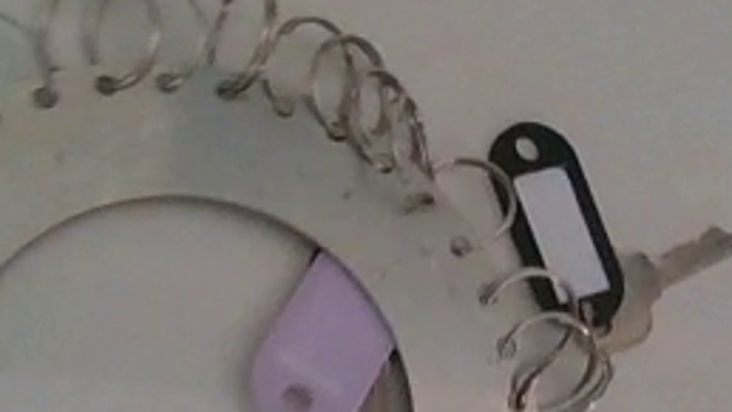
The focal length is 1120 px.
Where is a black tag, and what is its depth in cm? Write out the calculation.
Location: (554, 223)
Edges: (516, 127), (596, 327)
Span in the image = √((596 - 516)² + (327 - 127)²) = 215 px
Real span ≈ 4.8 cm
Depth = focal length · real span / span in the image = 1120 · 4.8 / 215 = 25.0 cm
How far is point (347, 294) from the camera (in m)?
0.22
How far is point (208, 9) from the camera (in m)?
0.22
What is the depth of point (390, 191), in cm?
23.1
